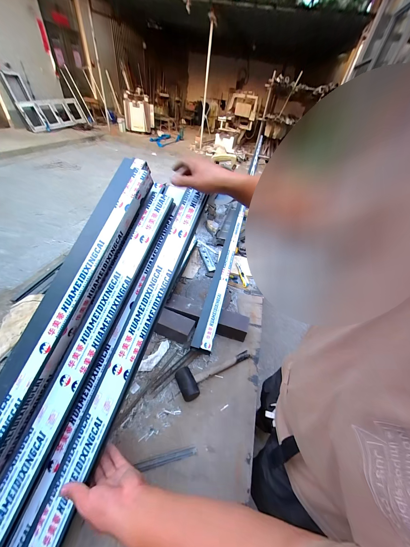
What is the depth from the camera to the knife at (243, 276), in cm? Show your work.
Edges: (238, 262), (246, 287)
True size parallel to the image plane ≈ 15.7 cm
Apparent size = √((246 - 238)² + (287 - 262)²) = 26 px
Focal length ≈ 200 px
Distance = focal length · true size / apparent size = 200 · 15.7 / 26 = 120.8 cm
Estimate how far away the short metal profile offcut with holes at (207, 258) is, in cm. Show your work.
Edges: (200, 245), (213, 272)
True size parallel to the image plane ≈ 19.0 cm
Apparent size = √((213 - 200)² + (272 - 245)²) = 30 px
Distance = focal length · true size / apparent size = 200 · 19.0 / 30 = 126.7 cm
